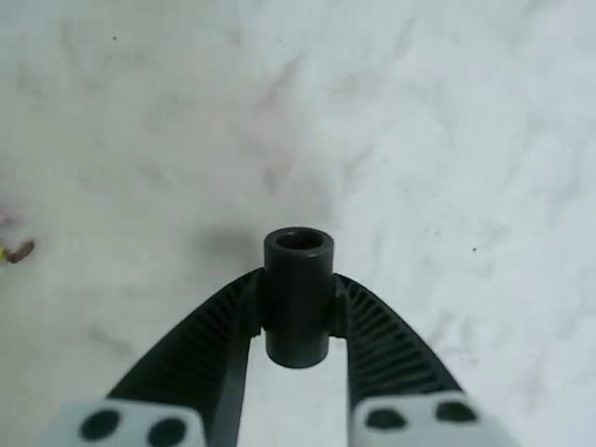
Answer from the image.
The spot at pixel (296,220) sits 144 millimeters from the camera.
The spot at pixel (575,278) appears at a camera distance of 158 millimeters.
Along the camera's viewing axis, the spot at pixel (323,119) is 142 millimeters out.
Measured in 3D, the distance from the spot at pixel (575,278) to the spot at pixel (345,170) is 96 millimeters.
